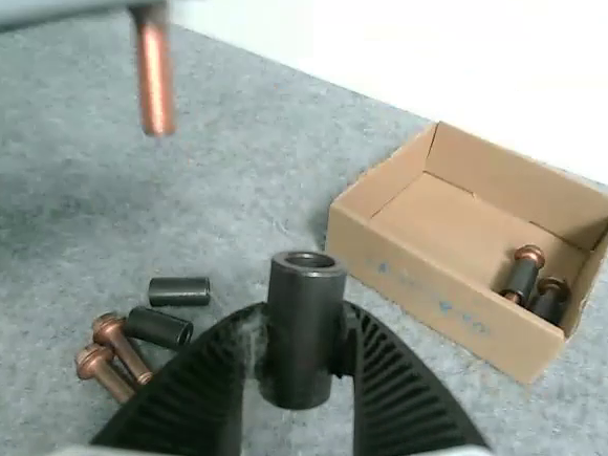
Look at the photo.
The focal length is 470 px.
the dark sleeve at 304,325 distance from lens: 4.3 inches
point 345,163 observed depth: 16.6 inches
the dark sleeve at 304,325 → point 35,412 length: 7.9 inches
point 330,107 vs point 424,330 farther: point 330,107
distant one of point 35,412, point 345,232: point 345,232
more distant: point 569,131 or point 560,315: point 569,131
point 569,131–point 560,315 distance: 8.6 inches
